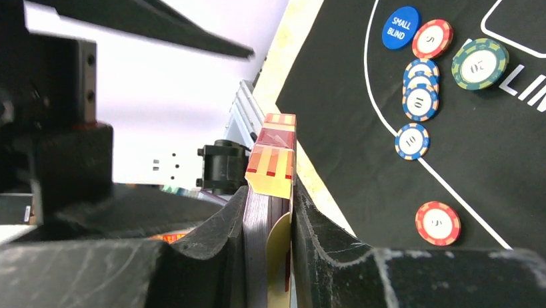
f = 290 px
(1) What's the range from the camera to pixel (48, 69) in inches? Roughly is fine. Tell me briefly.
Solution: In camera coordinates, pixel (48, 69) has a depth of 6 in.
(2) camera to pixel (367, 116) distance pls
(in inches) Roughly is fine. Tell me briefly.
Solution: Looking through the camera, pixel (367, 116) is about 15 in away.
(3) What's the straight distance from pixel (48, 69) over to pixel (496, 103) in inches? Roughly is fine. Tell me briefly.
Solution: The 3D distance between pixel (48, 69) and pixel (496, 103) comes to 13 in.
